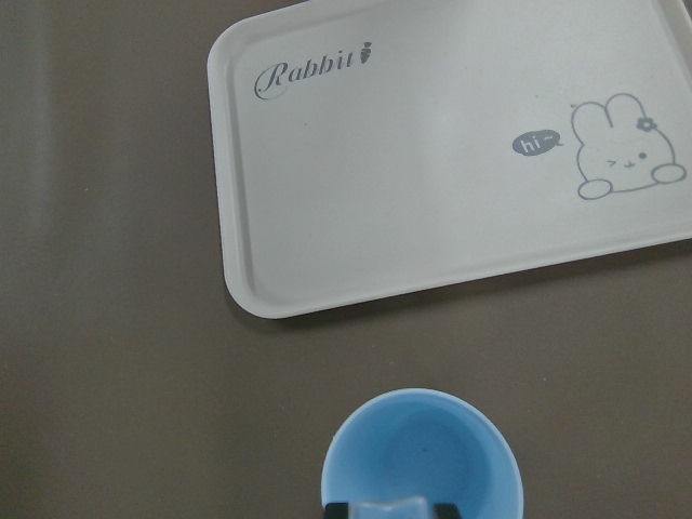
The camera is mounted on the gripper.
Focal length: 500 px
The 3D distance between pixel x=39, y=294 and pixel x=336, y=376 comes to 0.219 m.
The depth of pixel x=317, y=163 is 0.332 m.
The z-distance from the camera to pixel x=125, y=351 is 0.322 m.
